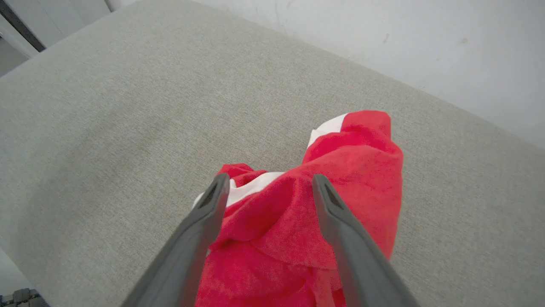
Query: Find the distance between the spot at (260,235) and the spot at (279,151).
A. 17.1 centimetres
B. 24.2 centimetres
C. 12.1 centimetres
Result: C.
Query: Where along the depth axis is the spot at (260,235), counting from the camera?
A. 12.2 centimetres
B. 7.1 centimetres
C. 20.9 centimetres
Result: A.
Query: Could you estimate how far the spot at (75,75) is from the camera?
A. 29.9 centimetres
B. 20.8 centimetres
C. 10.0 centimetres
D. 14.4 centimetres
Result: A.
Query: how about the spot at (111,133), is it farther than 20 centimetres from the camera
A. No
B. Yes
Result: B.
